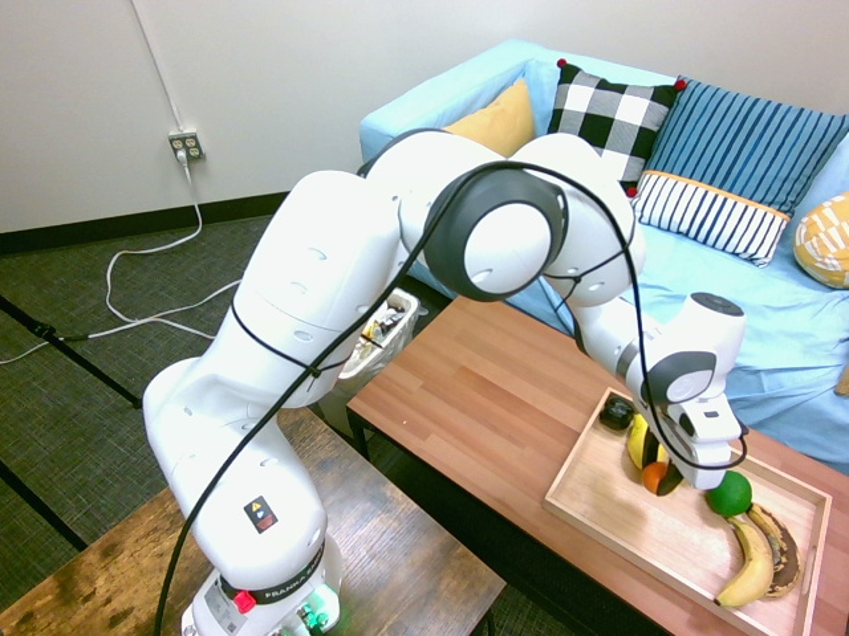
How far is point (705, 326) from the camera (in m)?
0.66
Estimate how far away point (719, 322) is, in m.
0.66
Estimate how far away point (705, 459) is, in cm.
70.1
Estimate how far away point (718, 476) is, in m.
0.71
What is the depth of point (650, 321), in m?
0.70
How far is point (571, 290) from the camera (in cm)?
52.5
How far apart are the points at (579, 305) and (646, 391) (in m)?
0.19
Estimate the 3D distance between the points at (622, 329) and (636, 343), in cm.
3.1
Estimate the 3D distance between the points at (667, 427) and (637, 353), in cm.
20.0
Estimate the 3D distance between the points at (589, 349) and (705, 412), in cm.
17.3
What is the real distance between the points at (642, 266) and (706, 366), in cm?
21.3
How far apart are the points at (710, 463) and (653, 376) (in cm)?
16.9
